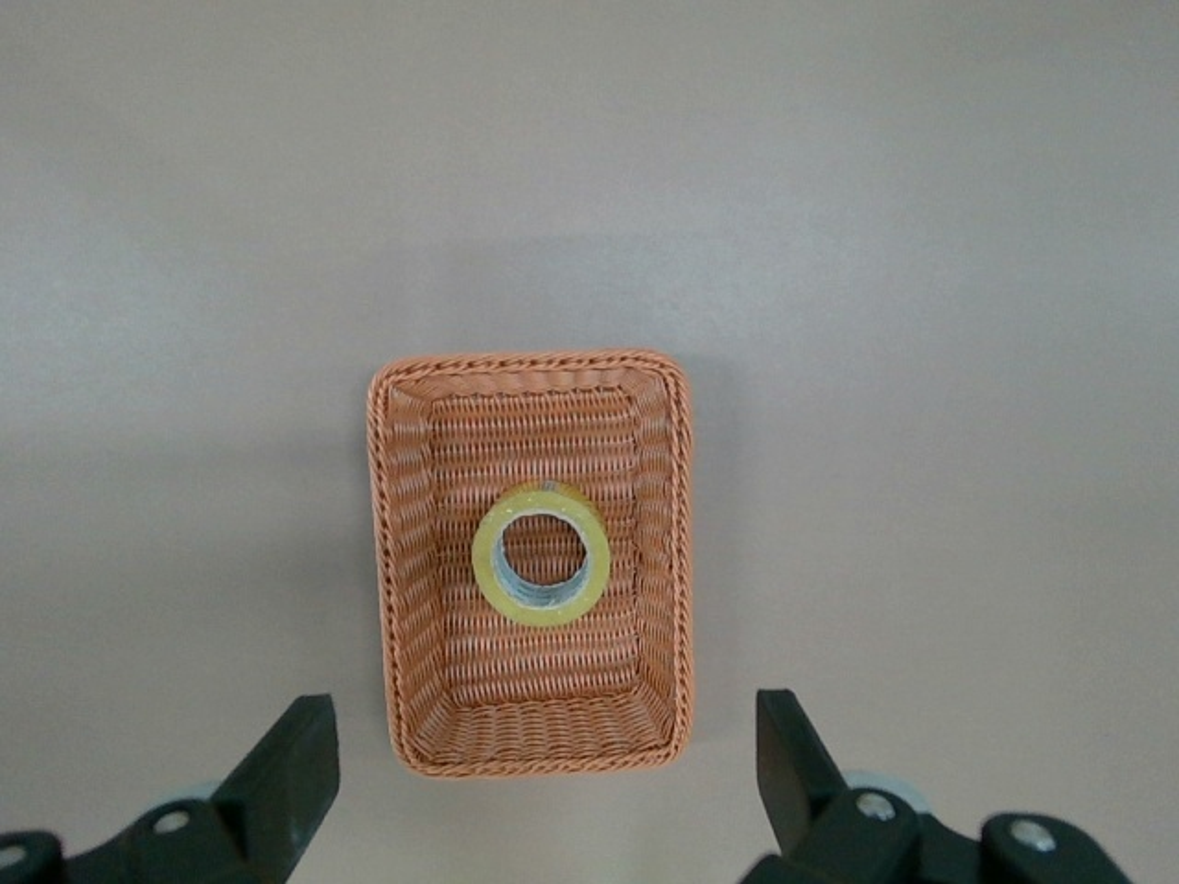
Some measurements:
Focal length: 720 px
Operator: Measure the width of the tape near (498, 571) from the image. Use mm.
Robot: Approximately 110 mm
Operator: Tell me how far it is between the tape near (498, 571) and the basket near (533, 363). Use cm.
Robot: Approximately 17.1 cm
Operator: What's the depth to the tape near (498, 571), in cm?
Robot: Approximately 57.8 cm
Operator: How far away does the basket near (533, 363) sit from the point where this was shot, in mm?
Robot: Approximately 547 mm
